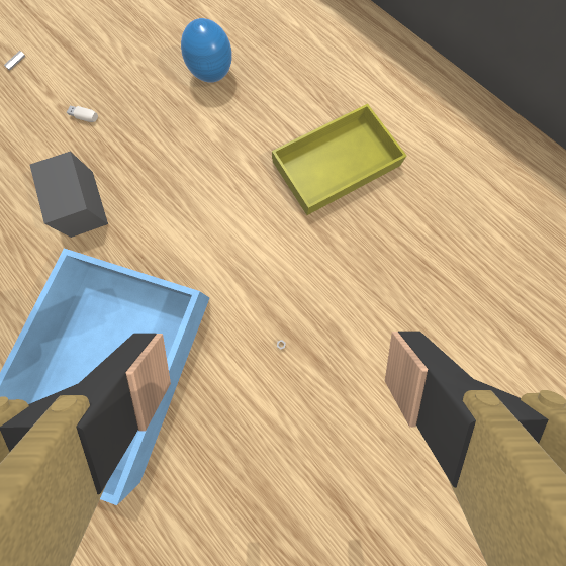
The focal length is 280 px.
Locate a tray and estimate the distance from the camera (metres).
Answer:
(91, 331), 0.329 metres

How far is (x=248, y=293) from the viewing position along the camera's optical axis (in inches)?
13.51

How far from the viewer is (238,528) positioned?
0.290 m

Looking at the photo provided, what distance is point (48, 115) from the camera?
0.396 meters

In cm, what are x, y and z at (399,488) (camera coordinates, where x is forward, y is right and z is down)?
(29.9, 12.4, 21.8)

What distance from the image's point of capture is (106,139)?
388mm

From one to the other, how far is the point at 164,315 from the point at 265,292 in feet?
0.402

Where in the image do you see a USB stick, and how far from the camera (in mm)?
(83, 113), 385 mm

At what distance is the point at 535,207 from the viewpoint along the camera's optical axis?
371mm

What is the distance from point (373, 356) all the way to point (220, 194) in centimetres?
27.9

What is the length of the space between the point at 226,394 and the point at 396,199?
323mm

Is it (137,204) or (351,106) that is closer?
(137,204)

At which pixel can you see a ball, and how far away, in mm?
[206, 50], 354 mm

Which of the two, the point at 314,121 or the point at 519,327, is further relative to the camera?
the point at 314,121

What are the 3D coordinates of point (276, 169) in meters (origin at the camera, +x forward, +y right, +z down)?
(0.380, -0.009, -0.154)

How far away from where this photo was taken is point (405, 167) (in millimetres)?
382

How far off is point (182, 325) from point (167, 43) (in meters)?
0.433

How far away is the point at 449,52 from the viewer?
41.5 cm

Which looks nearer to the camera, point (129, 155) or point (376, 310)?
point (376, 310)

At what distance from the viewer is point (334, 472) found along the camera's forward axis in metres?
0.302

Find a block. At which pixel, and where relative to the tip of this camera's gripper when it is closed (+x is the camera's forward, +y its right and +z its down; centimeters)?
[68,195], offset (22.2, -24.6, -12.8)
